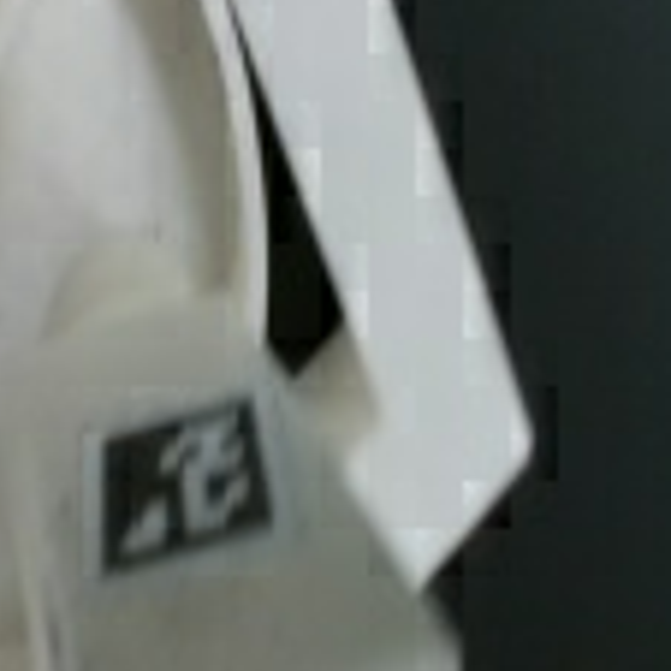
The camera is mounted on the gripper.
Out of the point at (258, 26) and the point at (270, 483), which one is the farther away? The point at (258, 26).
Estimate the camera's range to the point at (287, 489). 4.3 in.
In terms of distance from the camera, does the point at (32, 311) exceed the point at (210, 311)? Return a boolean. True
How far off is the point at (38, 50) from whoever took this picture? 6.2 in.
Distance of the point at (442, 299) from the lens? 6.2 in.
